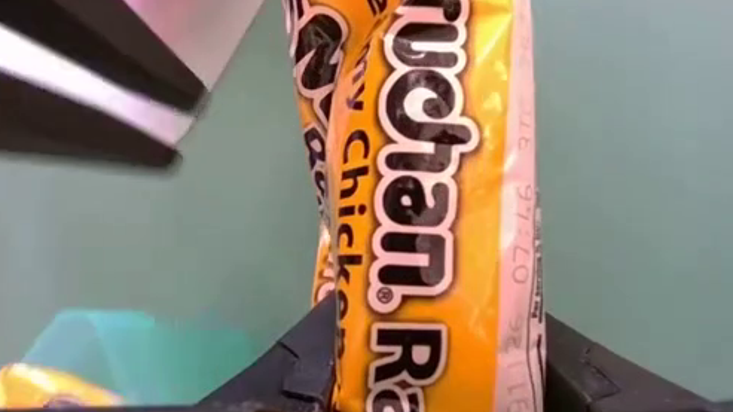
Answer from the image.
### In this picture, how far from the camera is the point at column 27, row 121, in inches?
3.3 inches.

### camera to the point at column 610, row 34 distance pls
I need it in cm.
15.7 centimeters.

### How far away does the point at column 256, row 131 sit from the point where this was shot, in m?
0.230 meters.

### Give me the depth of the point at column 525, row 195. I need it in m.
0.065 meters.

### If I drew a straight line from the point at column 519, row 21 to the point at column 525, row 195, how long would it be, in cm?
2.4 centimeters.

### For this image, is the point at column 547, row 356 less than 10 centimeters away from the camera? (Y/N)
Y.

